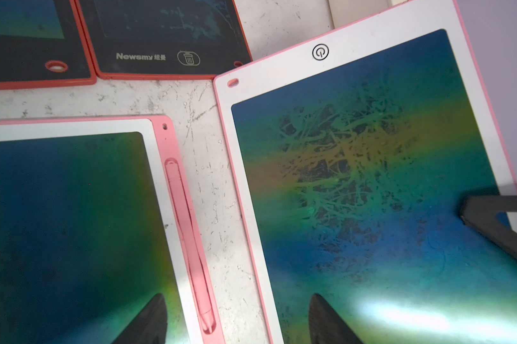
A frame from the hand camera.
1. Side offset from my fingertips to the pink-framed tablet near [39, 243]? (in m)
Maybe 0.12 m to the left.
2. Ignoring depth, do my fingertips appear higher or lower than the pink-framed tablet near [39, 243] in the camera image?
The fingertips are lower in the camera image.
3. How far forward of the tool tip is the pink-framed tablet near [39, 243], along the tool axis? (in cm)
Around 3 cm forward.
